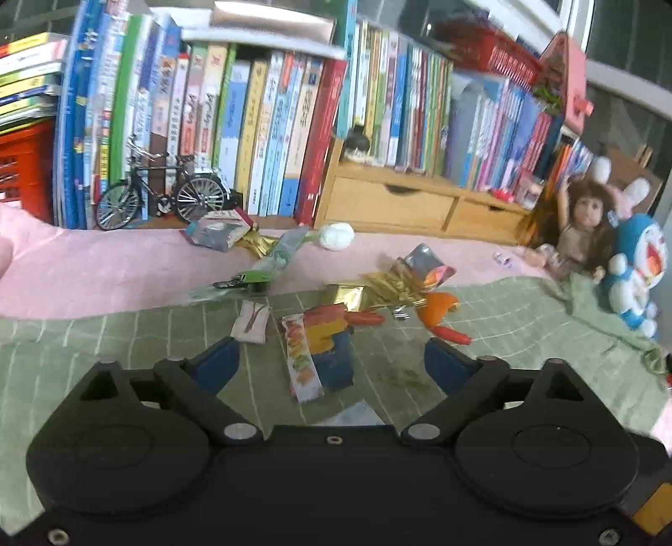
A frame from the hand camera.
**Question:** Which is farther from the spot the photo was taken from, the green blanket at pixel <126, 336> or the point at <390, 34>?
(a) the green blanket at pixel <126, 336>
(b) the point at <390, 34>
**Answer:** (b) the point at <390, 34>

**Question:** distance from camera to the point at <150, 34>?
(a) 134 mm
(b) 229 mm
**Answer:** (b) 229 mm

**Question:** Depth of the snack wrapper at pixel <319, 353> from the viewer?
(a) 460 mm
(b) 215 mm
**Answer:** (b) 215 mm

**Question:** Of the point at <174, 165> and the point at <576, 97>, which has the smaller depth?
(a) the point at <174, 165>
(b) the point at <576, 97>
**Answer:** (a) the point at <174, 165>

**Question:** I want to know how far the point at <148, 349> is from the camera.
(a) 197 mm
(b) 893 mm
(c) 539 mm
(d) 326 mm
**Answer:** (a) 197 mm

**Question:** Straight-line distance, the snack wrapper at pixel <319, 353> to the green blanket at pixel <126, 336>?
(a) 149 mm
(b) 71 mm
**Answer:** (a) 149 mm

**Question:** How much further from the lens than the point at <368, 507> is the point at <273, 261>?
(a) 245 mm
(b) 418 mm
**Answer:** (a) 245 mm

